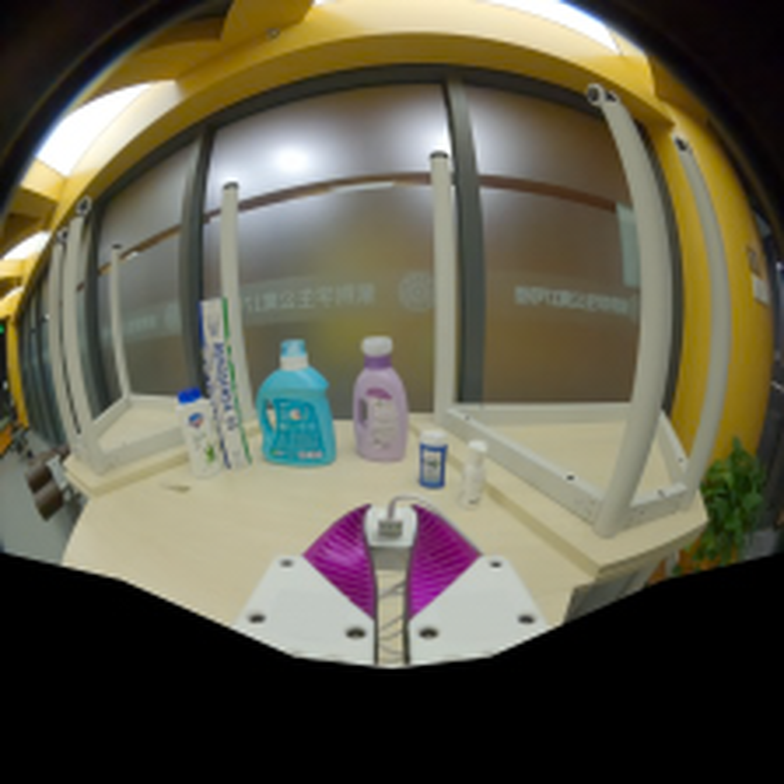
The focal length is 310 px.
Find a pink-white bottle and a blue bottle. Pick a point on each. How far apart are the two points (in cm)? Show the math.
Pink-white bottle: at (379, 393), depth ≈ 63.9 cm
Blue bottle: at (302, 432), depth ≈ 64.5 cm
Difference in the image plane ≈ 18.9 cm
Depth difference = 64.5 - 63.9 = 0.6 cm
Straight-line distance = sqrt(difference in the image plane^2 + depth difference^2) = sqrt(18.9^2 + 0.6^2) = 18.9 cm
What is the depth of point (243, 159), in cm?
77.2
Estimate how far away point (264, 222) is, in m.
0.856
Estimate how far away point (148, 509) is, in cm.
44.7
